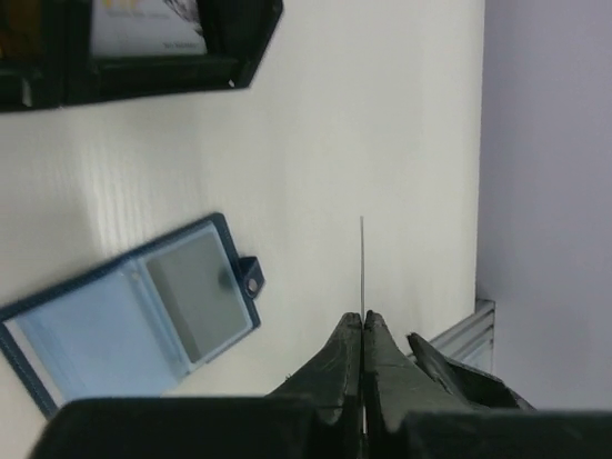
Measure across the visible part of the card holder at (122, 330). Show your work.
Real size ~ 9.9 cm
Opposite edges: (109, 261), (167, 389)
Apparent size = sqrt((167 - 109)**2 + (389 - 261)**2) = 141 px
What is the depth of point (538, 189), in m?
0.685
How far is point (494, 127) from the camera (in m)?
0.701
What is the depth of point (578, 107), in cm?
62.1
